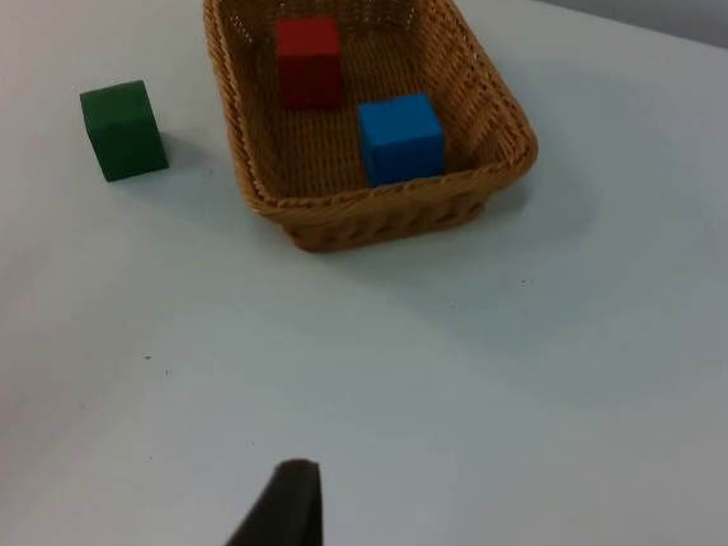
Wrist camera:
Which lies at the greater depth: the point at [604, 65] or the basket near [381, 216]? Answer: the point at [604, 65]
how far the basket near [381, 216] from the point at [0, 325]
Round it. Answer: About 0.26 m apart.
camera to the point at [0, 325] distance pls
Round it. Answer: It's 0.50 m away.
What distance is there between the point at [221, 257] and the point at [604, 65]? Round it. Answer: Somewhere around 0.37 m.
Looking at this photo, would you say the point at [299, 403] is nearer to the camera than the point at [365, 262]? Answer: yep
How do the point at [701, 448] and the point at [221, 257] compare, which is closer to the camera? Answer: The point at [701, 448], I think.
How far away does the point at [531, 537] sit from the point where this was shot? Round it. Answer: It's roughly 0.40 m from the lens.
